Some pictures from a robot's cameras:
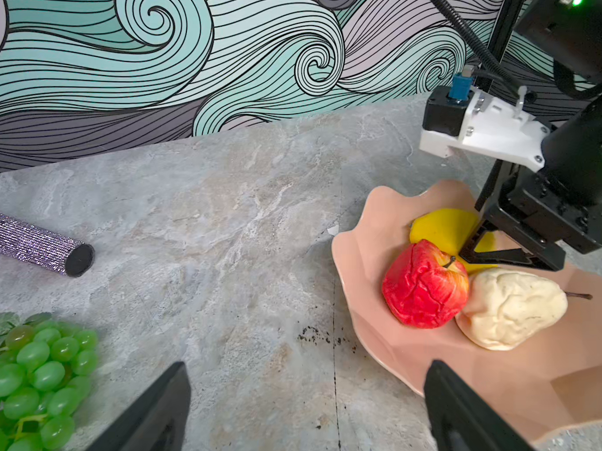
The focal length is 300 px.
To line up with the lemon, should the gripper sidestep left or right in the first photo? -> Right
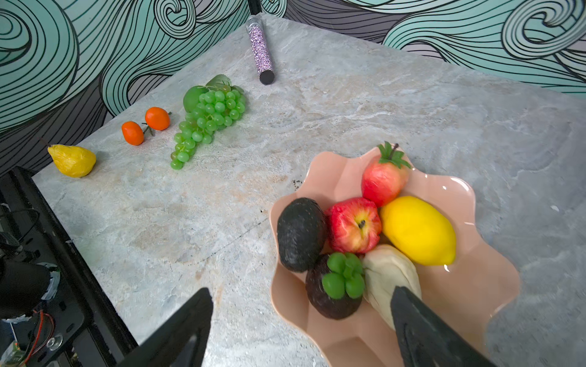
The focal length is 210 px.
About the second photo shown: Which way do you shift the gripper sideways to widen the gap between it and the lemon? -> Left
